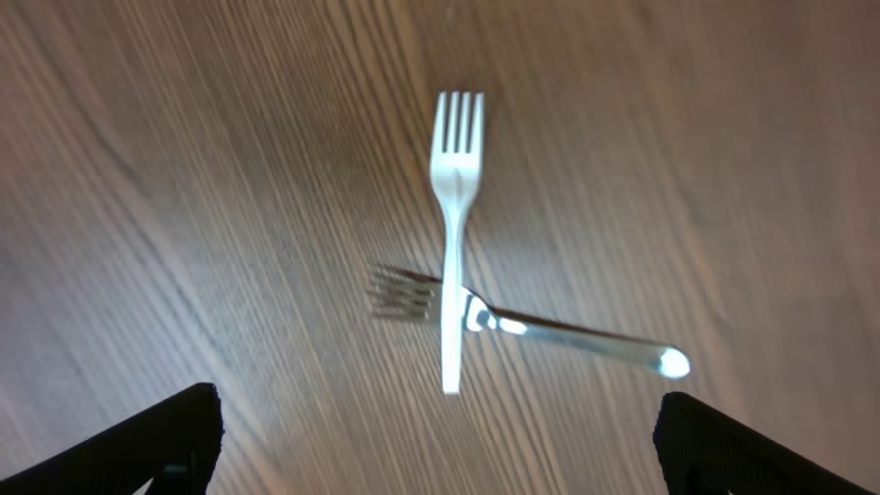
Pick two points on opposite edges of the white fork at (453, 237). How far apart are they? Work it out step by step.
Actual span ~ 16.9 cm
Endpoints: (449, 392), (458, 94)
Span in pixels = sqrt((458 - 449)**2 + (392 - 94)**2) = 298 px
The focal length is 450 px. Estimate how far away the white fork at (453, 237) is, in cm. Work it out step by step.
Distance = focal length * actual span / span in pixels = 450 * 16.9 / 298 = 25.5 cm
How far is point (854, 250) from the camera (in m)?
0.260
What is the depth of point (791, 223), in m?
0.255
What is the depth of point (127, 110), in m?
0.230
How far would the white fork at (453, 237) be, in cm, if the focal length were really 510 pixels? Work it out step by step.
Distance = focal length * actual span / span in pixels = 510 * 16.9 / 298 = 28.9 cm
